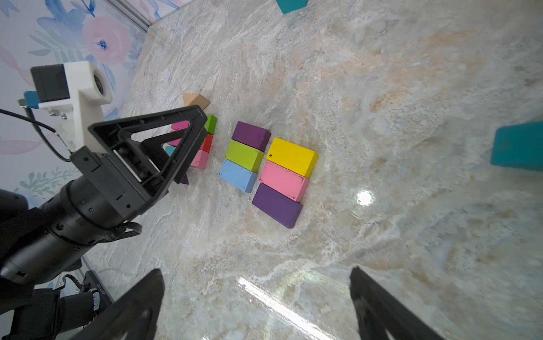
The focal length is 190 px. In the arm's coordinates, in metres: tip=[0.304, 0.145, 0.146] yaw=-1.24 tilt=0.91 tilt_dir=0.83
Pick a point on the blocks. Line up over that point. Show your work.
Blocks: pixel (290, 156)
Spot straight below the gripper: (327, 255)
Offset right in the image ≈ -0.030 m
Offset up in the image ≈ 0.106 m
Image right, in the arm's axes = (cos(yaw), sin(yaw)) = (cos(-1.24), sin(-1.24)) = (0.325, -0.946)
Image up, in the arm's axes = (-sin(yaw), cos(yaw)) = (0.946, 0.325)
Move = offset right * image right + offset up * image up = -0.030 * (0.325, -0.946) + 0.106 * (0.946, 0.325) = (0.091, 0.063) m
New position = tip + move = (0.304, 0.145) + (0.091, 0.063) = (0.395, 0.208) m
Distance to move = sqrt(0.091^2 + 0.063^2) = 0.111 m
Lined up before the move (within 0.02 m)? 0.111 >= 0.02, so no
